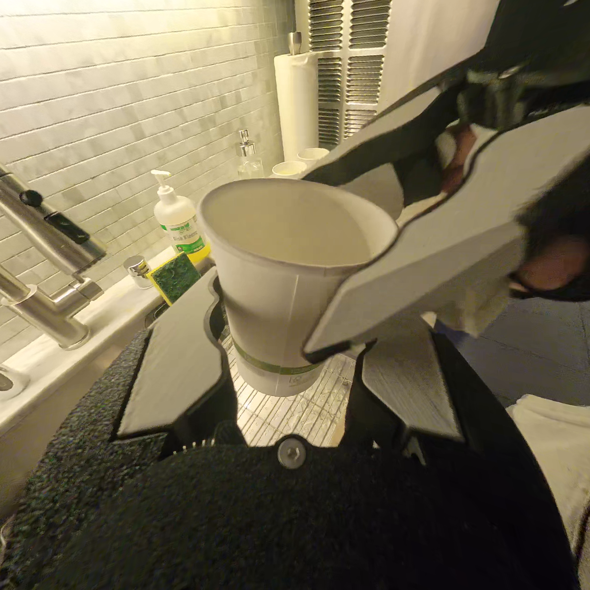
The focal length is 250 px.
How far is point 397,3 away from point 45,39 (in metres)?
0.687

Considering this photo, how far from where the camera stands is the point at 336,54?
67.4 cm

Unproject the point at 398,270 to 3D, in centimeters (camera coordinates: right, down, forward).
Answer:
(2.8, -0.7, 6.8)

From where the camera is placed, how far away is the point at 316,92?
26.80 inches

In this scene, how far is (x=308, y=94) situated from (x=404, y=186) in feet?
2.320

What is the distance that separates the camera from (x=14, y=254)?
400 millimetres

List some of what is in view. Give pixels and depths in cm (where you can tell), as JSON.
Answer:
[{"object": "soap bottle", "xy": [180, 223], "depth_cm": 50.6}, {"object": "green band", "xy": [274, 367]}, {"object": "upright paper cup", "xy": [281, 303], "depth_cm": 9.3}]

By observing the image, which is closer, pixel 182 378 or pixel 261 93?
pixel 182 378

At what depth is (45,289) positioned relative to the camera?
0.450 metres

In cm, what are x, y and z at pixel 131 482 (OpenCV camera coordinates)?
(-3.3, 3.7, 4.9)

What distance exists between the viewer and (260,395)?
53.4cm

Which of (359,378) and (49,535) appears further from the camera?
(359,378)

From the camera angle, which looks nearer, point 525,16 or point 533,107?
point 533,107

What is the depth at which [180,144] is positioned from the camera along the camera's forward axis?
57.0 centimetres

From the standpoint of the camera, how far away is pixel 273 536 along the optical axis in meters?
0.041

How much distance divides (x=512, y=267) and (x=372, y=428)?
58 mm

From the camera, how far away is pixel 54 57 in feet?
1.203

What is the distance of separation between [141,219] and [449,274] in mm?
642
